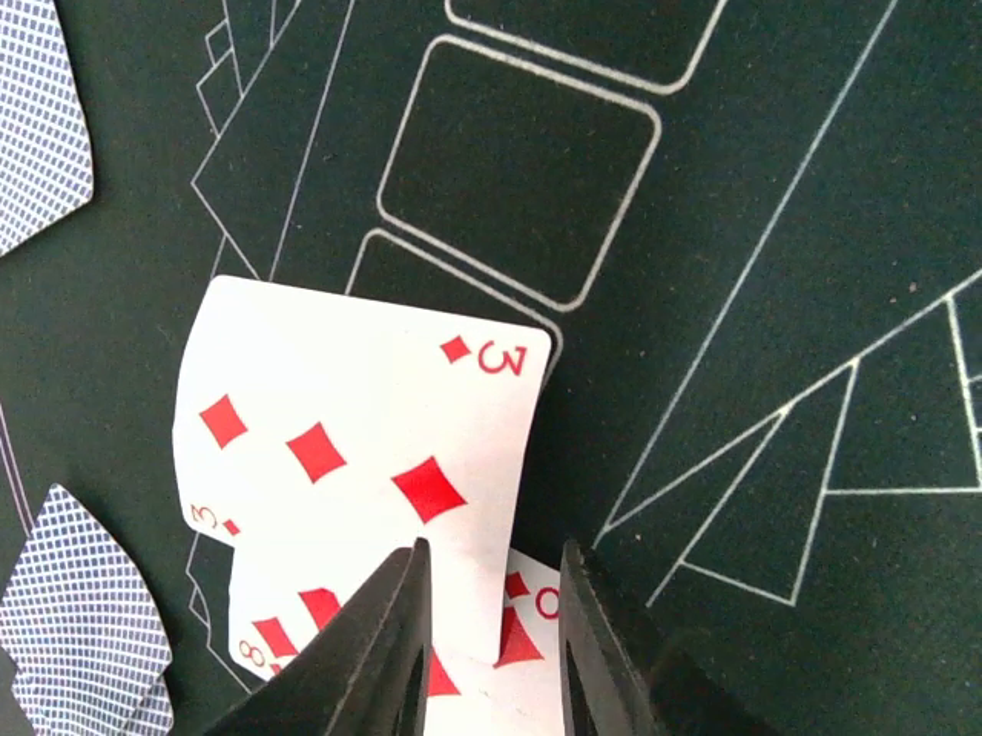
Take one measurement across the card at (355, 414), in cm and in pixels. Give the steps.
True size ≈ 5.6 cm
Endpoints: (329, 573), (374, 303)
Size in pixels = √((374 - 329)² + (573 - 303)²) = 274 px
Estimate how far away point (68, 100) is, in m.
0.154
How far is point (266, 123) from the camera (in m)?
0.126
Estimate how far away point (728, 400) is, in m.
0.088
